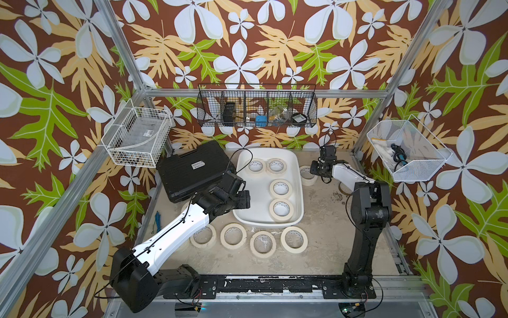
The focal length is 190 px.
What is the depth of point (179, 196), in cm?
95.7
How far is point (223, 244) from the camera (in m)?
0.831
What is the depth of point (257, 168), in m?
1.119
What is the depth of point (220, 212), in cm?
55.4
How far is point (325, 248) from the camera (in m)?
0.856
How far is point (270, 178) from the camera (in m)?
1.097
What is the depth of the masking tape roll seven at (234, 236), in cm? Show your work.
Endpoints: (222, 241), (245, 230)
Actual span ≈ 11.2 cm
Apparent span = √((245 − 222)² + (241 − 230)²) = 25 px
Distance = focal length × actual span ÷ apparent span = 190 × 11.2 ÷ 25 = 85.1 cm
